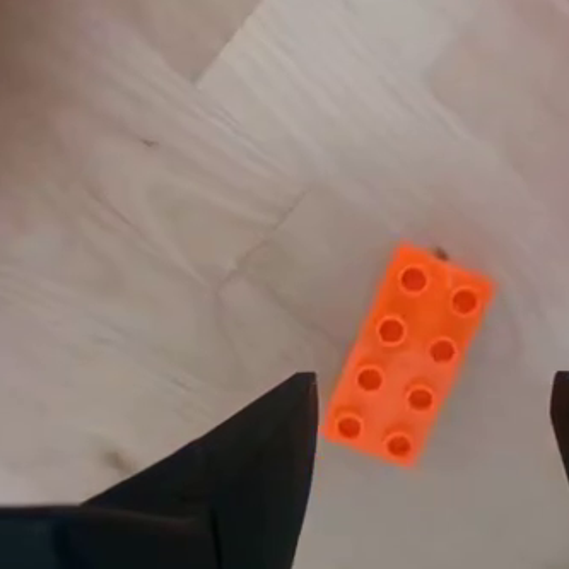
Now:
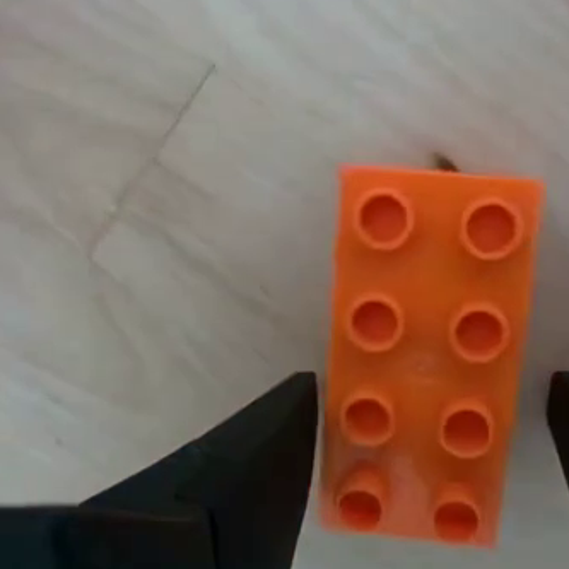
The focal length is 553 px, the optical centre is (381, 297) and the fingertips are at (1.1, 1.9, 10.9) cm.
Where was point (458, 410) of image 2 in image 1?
[419, 388]
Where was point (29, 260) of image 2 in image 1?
[172, 297]
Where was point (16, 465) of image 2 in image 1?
[146, 428]
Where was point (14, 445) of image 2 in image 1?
[147, 414]
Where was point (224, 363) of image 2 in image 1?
[293, 361]
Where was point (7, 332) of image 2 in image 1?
[152, 340]
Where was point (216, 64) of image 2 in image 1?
[311, 188]
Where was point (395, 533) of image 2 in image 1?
[364, 446]
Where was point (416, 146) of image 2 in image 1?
[429, 244]
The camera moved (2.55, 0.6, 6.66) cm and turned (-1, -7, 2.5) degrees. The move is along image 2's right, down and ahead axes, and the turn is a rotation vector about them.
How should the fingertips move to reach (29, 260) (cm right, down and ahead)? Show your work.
In image 1: (172, 297)
Lens distortion: small
Corrected for the turn = (172, 297) rotated by (1, 7, -2.5) degrees = (246, 295)
Disparity in x = 246 − 29 = 217 px
Pixels from centre = 246 − 381 = -135 px
Depth = (focal length × move right − pixels from centre × move ahead) / disparity = (553 × 2.55 − (-135) × 6.66) / 217 = (1410.15 − (-899.1)) / 217 = 2309.25 / 217 = 10.6 cm
Right of the camera = (x − centre x) × depth / focal length = (29 − 381) × 10.6 / 553 = -6.7 cm
Down from the camera = (y − centre y) × depth / focal length = (260 − 297) × 10.6 / 553 = -0.7 cm
From the fingertips = (right, down, depth) − fingertips = (-6.7, -0.7, 10.6) − (1.1, 1.9, 10.9) = (-7.8, -2.6, -0.3) cm
Between the fingers? no
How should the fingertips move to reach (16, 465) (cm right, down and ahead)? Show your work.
In image 1: (146, 428)
Lens distortion: small
Corrected for the turn = (146, 428) rotated by (1, 7, -2.5) degrees = (228, 421)
Disparity in x = 228 − 16 = 212 px
Pixels from centre = 228 − 381 = -153 px
Depth = (focal length × move right − pixels from centre × move ahead) / disparity = (553 × 2.55 − (-153) × 6.66) / 212 = (1410.15 − (-1018.98)) / 212 = 2429.13 / 212 = 11.5 cm
Right of the camera = (x − centre x) × depth / focal length = (16 − 381) × 11.5 / 553 = -7.6 cm
Down from the camera = (y − centre y) × depth / focal length = (465 − 297) × 11.5 / 553 = 3.5 cm
From the fingertips = (right, down, depth) − fingertips = (-7.6, 3.5, 11.5) − (1.1, 1.9, 10.9) = (-8.7, 1.6, 0.6) cm
Between the fingers? no
